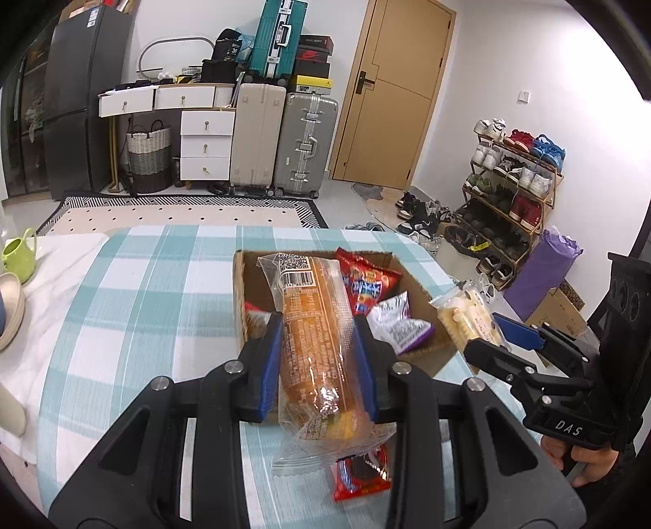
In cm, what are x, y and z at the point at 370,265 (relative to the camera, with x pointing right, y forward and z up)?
(7.5, 36.2, -1.6)

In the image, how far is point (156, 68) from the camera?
150.4cm

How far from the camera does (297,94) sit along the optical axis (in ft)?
5.134

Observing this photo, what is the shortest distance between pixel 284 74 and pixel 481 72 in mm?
2409

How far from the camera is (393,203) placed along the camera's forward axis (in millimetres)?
2628

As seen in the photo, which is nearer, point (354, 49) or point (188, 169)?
point (188, 169)

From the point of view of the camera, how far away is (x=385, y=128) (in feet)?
8.980

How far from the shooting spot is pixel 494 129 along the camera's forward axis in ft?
5.221

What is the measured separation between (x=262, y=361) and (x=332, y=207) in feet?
6.810

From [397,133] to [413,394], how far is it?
10.929ft

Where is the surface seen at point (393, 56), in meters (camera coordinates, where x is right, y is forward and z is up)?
(0.874, 2.165, 2.321)

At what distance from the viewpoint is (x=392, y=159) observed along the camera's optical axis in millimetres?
3030

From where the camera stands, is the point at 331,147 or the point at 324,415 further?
the point at 331,147

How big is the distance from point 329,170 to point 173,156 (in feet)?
5.742

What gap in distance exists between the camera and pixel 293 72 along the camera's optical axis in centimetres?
156.8

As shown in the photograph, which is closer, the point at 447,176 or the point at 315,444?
the point at 315,444

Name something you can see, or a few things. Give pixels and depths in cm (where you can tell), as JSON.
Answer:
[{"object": "red snack pack", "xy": [360, 474]}, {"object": "open cardboard box", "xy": [239, 285], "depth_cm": 27.0}, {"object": "checked tablecloth", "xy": [142, 305], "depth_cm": 34.6}, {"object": "green watering can", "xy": [18, 254]}]

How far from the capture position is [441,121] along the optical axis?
9.072ft
